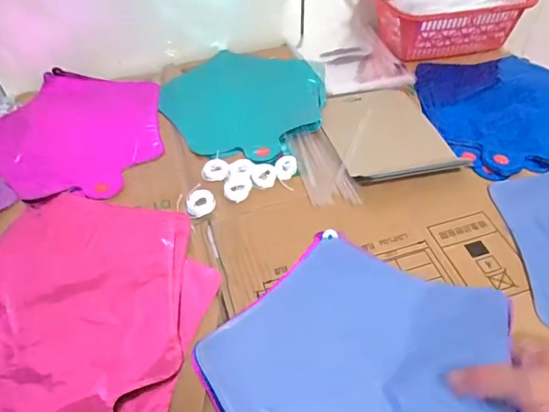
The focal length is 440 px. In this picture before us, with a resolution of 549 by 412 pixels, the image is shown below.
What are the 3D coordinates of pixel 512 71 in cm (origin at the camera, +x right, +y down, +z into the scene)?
(34.3, -19.4, 62.8)

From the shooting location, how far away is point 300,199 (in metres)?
0.457

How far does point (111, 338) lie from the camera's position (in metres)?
0.355

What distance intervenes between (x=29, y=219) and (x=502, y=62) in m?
0.672

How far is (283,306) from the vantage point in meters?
0.378

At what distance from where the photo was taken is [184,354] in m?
0.350

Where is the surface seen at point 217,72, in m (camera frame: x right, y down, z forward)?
(-0.085, -0.197, 0.644)

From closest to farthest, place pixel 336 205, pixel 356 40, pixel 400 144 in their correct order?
pixel 336 205
pixel 400 144
pixel 356 40

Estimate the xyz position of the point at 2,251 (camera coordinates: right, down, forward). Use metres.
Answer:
(-0.266, 0.044, 0.426)

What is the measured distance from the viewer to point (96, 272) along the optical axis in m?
0.400

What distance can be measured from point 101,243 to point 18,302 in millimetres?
86

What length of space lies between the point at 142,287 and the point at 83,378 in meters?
0.086

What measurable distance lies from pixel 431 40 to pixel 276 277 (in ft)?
1.440

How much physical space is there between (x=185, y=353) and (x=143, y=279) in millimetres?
83

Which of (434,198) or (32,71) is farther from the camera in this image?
(32,71)

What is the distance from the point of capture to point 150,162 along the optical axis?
0.518 meters

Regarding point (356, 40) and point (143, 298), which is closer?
point (143, 298)

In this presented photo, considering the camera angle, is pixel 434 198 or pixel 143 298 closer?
pixel 143 298

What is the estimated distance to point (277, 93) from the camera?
0.601 m

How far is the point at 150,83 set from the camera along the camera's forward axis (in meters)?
0.636

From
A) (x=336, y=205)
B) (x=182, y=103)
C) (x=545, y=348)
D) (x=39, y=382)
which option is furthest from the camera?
(x=182, y=103)

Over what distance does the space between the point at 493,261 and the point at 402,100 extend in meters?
0.257

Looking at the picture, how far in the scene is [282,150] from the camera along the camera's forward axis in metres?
0.510
